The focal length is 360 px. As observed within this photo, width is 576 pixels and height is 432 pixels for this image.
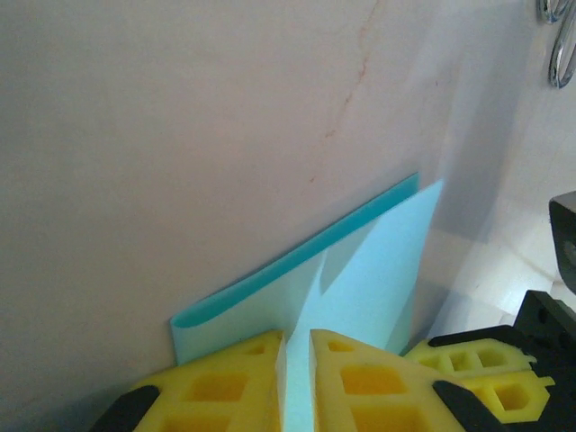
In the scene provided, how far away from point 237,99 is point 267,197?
0.073 feet

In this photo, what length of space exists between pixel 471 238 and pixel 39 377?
0.640 ft

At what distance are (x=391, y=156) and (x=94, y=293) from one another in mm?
89

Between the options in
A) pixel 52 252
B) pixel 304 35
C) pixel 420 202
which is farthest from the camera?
pixel 420 202

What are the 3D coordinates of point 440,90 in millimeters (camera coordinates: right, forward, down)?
(53, 123, -44)

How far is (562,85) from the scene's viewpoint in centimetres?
22.9

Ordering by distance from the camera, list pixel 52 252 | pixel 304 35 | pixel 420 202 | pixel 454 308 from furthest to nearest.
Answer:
pixel 454 308 > pixel 420 202 > pixel 304 35 > pixel 52 252

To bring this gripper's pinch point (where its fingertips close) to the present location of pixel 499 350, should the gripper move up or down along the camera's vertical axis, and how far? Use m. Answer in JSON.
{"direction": "down", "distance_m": 0.021}

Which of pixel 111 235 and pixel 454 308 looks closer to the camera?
pixel 111 235

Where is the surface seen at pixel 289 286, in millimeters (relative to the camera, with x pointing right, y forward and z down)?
(0, 92, 18)

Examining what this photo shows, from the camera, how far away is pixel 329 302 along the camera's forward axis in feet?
0.353

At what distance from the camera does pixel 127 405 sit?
0.058m

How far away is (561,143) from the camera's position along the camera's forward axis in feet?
1.007

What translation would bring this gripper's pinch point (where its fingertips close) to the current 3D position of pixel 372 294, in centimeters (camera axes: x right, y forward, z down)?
(2.8, 3.3, -0.7)

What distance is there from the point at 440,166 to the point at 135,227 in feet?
0.391

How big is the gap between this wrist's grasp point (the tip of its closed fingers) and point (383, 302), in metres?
0.054

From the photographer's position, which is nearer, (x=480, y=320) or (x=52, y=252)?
(x=52, y=252)

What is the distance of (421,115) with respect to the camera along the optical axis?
0.387 feet

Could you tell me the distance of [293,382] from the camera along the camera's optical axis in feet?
0.343

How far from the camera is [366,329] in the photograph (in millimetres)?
131

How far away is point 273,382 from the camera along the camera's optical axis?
6.7 centimetres

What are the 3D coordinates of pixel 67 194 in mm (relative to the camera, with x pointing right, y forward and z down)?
(-32, 51, -3)

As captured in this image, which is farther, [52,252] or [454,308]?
[454,308]

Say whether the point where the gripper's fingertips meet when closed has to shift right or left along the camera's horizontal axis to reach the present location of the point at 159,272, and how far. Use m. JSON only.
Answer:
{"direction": "left", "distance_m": 0.025}

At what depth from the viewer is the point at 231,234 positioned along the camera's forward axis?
7.4 centimetres

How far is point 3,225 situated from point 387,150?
0.311 ft
